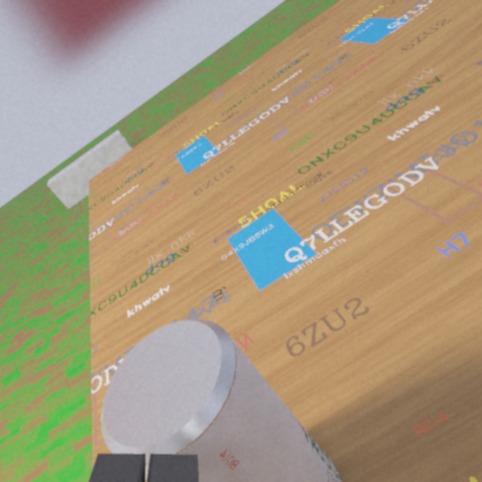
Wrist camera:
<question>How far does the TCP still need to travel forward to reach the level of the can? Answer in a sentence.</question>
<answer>Depth-wise, along the approach, the can lies in front of the fingers by 3.7 cm.</answer>
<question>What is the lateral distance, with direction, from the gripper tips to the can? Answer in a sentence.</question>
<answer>The left/right displacement of the can relative to the tool tip is 1.8 cm right.</answer>
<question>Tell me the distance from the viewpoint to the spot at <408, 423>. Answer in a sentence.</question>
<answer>From the viewpoint of this photo, the spot at <408, 423> is 23.8 cm away.</answer>
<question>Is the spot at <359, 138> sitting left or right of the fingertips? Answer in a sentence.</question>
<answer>To center on the spot at <359, 138>, the arm must translate right.</answer>
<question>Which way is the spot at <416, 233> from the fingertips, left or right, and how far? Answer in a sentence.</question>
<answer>In the left-right direction, the spot at <416, 233> is displaced from the claw by 17.8 cm right.</answer>
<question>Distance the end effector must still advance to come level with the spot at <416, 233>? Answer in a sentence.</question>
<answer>The fingertips would come level with the spot at <416, 233> after a forward move of 21.5 cm.</answer>
